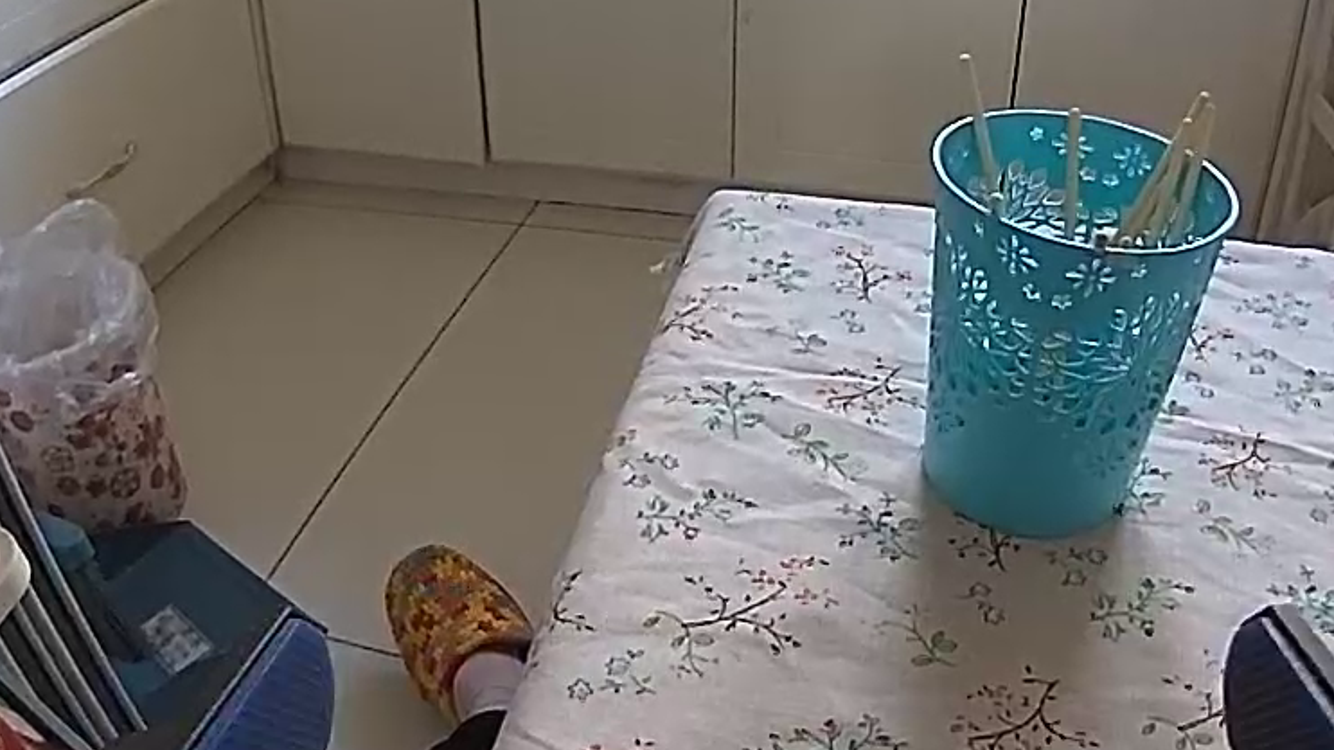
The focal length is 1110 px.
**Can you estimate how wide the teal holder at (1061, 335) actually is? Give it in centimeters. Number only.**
11

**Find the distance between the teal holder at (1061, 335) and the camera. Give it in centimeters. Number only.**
42

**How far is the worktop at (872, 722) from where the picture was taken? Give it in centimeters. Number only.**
39

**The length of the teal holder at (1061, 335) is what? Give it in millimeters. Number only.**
193

